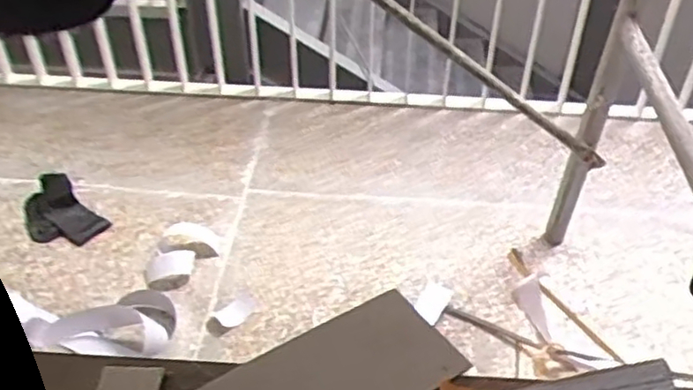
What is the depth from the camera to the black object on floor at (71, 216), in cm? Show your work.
Opposite edges: (25, 223), (111, 223)
True size parallel to the image plane ≈ 18.8 cm
Size in the image = 111 − 25 = 86 px
Focal length ≈ 690 px
Depth = focal length × true size ÷ size in the image = 690 × 18.8 ÷ 86 = 150.8 cm
